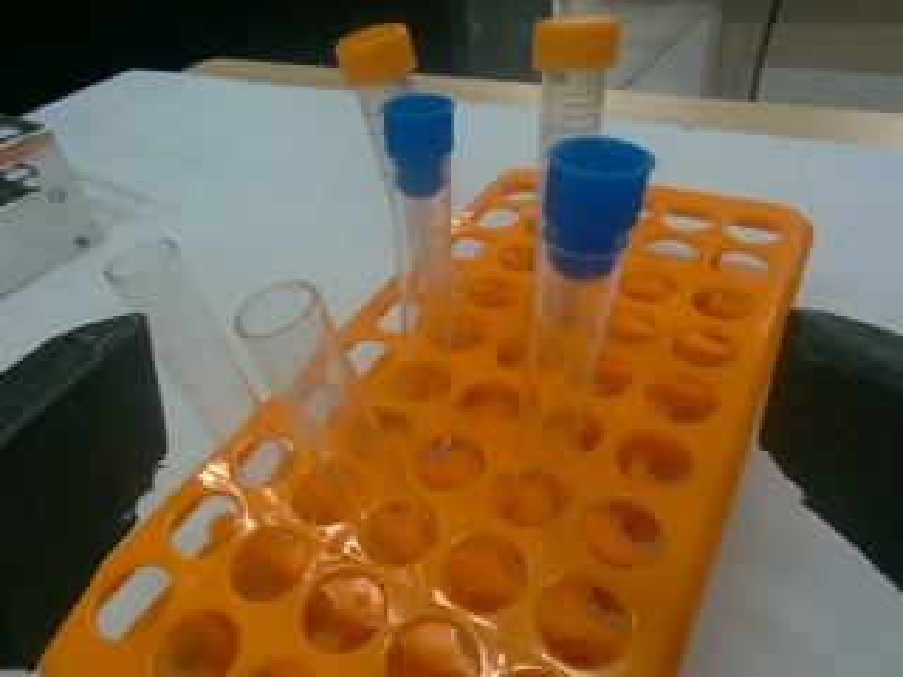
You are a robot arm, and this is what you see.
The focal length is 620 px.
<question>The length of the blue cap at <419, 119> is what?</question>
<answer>22 mm</answer>
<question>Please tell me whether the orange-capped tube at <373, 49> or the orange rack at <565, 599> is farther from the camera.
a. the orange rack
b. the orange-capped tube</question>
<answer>b</answer>
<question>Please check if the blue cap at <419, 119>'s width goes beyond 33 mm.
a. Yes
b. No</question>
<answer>b</answer>
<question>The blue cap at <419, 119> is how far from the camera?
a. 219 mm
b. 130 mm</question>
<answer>b</answer>
